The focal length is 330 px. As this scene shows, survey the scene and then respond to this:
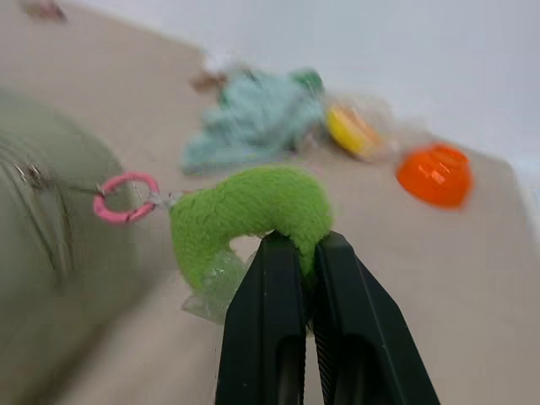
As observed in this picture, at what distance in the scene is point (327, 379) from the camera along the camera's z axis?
71 millimetres

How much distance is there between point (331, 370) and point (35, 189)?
134mm

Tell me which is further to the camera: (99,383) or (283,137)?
(283,137)

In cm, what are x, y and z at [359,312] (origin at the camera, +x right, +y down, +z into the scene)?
(1.8, 2.1, 6.4)

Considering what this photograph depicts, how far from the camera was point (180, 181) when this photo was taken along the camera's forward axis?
0.365 metres

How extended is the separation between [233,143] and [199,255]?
0.323 m

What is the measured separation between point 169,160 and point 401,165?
30.7cm

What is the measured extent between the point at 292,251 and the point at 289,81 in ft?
1.361

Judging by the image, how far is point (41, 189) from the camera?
0.138m

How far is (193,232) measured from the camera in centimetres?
10.4

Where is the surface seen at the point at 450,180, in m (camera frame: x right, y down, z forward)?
(0.240, -0.028, 0.431)

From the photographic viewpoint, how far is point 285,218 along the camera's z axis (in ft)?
0.282

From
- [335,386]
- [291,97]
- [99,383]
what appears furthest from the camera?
[291,97]

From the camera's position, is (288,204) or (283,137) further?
(283,137)

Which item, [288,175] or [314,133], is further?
[314,133]

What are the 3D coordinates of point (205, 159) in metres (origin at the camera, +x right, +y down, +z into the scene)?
(-0.071, -0.050, 0.392)

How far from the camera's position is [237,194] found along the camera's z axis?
94 mm

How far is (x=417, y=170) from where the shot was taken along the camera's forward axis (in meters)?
0.435

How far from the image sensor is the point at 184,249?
4.27 inches

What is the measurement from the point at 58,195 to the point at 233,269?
9.1 cm

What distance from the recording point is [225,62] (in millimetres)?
587

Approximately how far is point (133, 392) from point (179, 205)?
16.0cm

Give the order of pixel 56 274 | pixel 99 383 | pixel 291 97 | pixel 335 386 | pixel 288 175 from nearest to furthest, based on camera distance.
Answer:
pixel 335 386 < pixel 288 175 < pixel 56 274 < pixel 99 383 < pixel 291 97
